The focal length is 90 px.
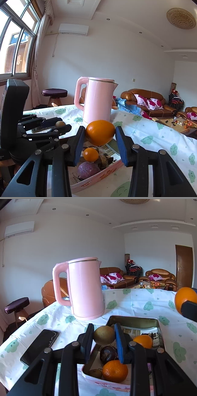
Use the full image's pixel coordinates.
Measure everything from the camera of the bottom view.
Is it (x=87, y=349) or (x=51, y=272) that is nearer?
(x=87, y=349)

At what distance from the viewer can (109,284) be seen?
238.8 centimetres

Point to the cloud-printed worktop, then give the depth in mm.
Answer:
[137,303], 411 mm

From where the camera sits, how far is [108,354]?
160 millimetres

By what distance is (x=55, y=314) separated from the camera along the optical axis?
367 mm

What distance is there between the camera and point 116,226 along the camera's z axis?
3188mm

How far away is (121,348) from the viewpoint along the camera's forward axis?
0.228 feet

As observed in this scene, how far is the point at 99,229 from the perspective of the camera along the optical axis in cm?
284.4

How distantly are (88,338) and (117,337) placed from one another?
0.097 ft

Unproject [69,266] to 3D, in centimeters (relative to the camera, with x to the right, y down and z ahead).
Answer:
(-10.0, -10.6, 29.8)

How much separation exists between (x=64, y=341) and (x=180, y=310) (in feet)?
0.92

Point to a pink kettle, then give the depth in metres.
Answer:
(85, 288), 0.321 metres

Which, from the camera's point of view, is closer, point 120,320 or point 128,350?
point 128,350

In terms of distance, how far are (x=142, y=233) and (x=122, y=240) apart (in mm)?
1118

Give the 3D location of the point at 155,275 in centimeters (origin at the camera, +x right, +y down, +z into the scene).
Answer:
(217.2, -86.1, 299.0)

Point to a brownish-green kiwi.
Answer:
(104, 334)

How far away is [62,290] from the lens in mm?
1188

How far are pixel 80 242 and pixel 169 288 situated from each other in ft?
10.88

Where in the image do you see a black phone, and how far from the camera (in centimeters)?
[39, 345], 20.5 centimeters

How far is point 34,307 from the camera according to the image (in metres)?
1.88

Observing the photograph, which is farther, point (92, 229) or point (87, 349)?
point (92, 229)
